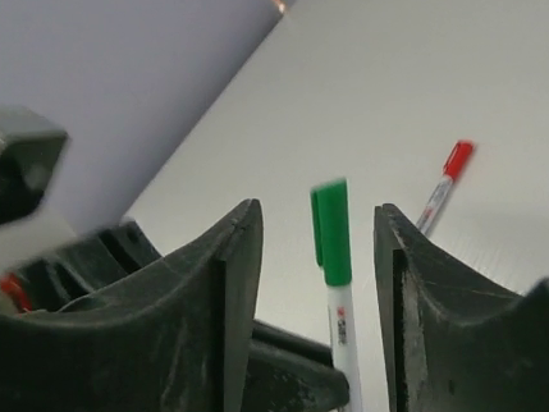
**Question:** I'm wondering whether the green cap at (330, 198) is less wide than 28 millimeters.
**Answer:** yes

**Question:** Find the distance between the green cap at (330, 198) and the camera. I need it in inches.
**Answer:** 7.3

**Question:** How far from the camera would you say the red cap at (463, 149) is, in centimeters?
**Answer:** 44.4

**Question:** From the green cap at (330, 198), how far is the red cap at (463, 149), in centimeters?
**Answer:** 28.2

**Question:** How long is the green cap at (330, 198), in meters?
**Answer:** 0.040

